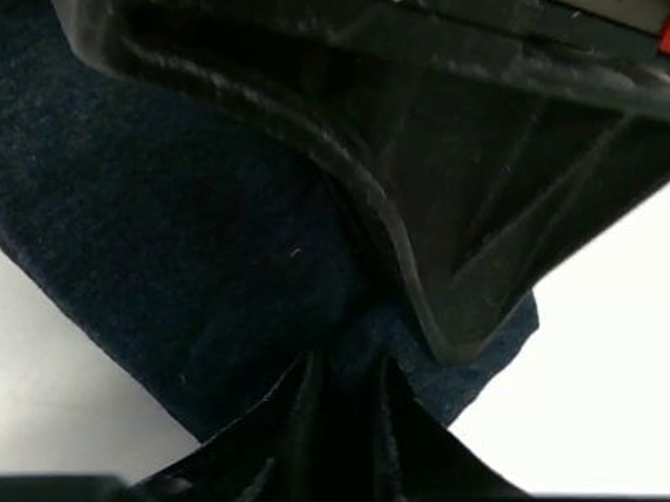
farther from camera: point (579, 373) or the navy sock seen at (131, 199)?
point (579, 373)
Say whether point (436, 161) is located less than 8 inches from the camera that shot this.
yes
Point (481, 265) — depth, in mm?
125 millimetres
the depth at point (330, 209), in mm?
159 millimetres
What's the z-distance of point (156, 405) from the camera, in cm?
14.7 centimetres
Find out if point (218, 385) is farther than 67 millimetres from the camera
yes
